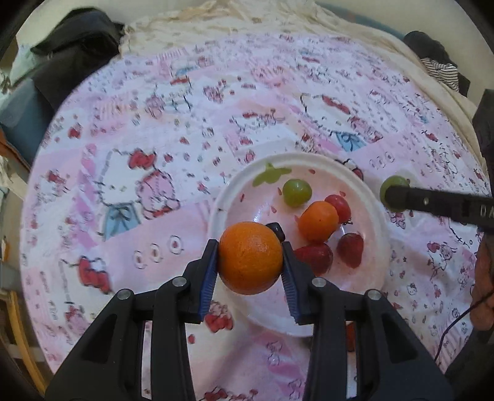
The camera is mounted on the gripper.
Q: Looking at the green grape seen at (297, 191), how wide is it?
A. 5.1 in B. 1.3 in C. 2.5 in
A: B
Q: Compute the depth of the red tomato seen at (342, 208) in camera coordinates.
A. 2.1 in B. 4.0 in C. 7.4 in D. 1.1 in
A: C
